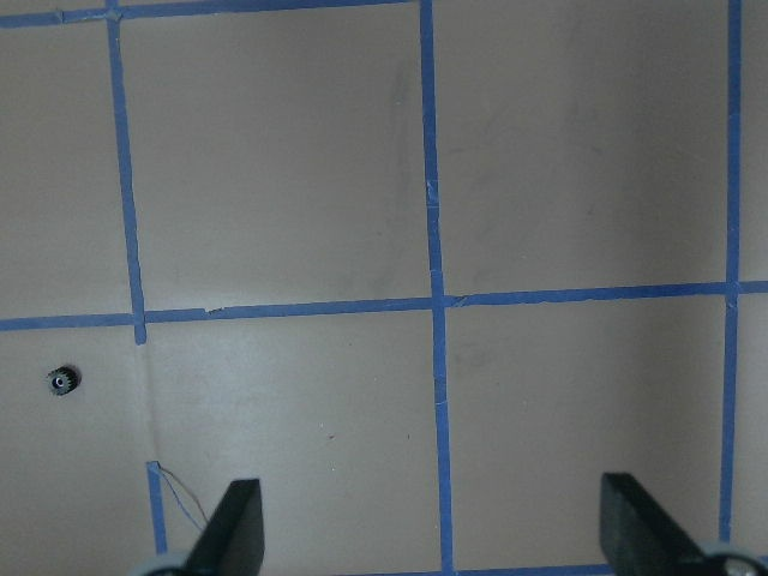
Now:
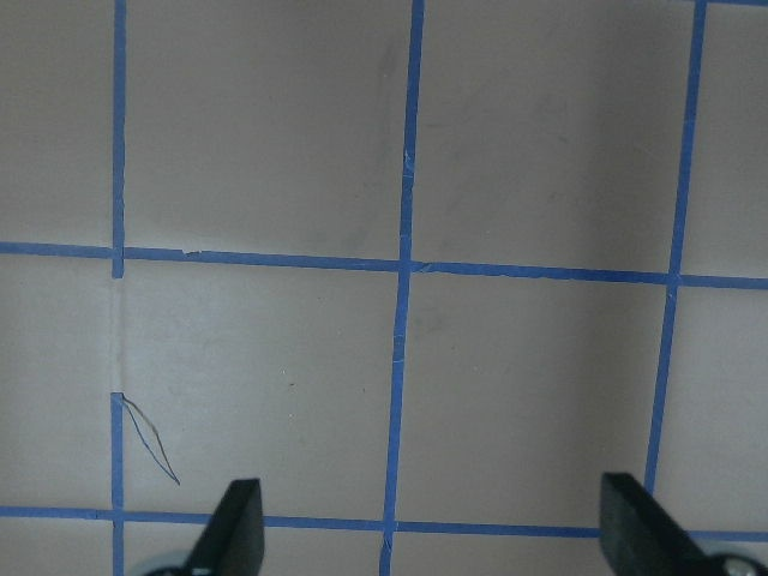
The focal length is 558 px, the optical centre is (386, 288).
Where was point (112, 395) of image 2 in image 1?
[147, 464]
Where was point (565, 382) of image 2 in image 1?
[624, 409]
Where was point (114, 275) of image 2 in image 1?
[137, 341]
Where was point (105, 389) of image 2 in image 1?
[139, 459]
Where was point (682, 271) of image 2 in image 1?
[740, 278]
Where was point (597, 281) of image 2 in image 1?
[648, 298]
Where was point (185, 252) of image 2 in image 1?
[207, 310]
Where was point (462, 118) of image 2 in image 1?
[485, 139]
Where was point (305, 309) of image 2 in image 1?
[337, 357]
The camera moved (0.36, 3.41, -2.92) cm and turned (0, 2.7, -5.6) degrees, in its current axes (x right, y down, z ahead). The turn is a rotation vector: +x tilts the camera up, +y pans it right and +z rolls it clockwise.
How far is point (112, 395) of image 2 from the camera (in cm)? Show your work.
Same point in image 1: (147, 464)
Lens distortion: small
Without the rotation = (147, 464) rotated by (0, -2.7, 5.6) degrees = (99, 442)
Shift in y = 442 - 395 = 47 px
Pixels from centre = 442 - 288 = 154 px
Depth = (focal length * move down - pixels from centre * move ahead) / shift = (558 * 3.41 - 154 * (-2.92)) / 47 = (1902.78 - (-449.68)) / 47 = 2352.46 / 47 = 50.1 cm
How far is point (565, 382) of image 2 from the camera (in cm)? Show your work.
Same point in image 1: (624, 409)
Lens distortion: small
Without the rotation = (624, 409) rotated by (0, -2.7, 5.6) degrees = (581, 428)
Shift in y = 428 - 382 = 46 px
Pixels from centre = 428 - 288 = 140 px
Depth = (focal length * move down - pixels from centre * move ahead) / shift = (558 * 3.41 - 140 * (-2.92)) / 46 = (1902.78 - (-408.8)) / 46 = 2311.58 / 46 = 50.3 cm
